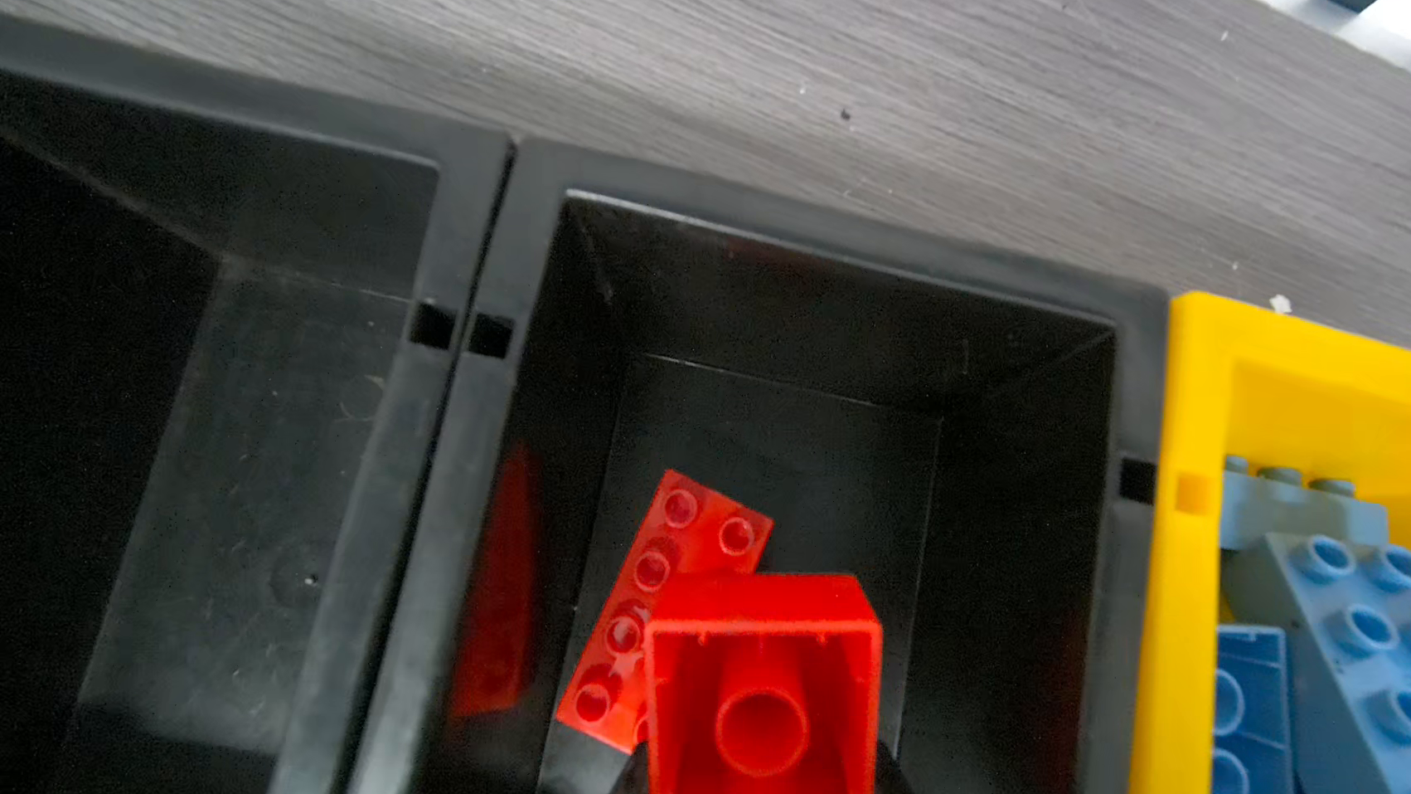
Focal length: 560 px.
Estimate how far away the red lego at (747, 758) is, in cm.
7.8
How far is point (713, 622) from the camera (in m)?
0.076
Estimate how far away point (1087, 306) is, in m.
0.100
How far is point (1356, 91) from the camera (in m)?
0.210
